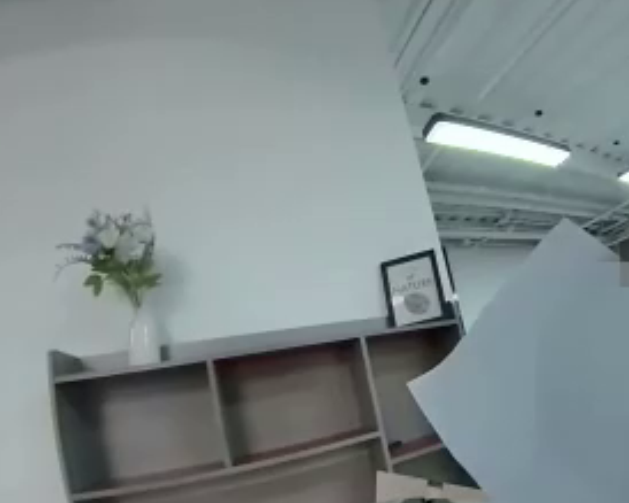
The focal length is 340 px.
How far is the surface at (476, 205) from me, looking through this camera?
395 cm
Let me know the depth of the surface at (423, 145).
283 cm
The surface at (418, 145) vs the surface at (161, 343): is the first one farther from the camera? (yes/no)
yes
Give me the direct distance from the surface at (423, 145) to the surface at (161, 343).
260 cm
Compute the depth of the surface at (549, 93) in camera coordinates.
237 cm
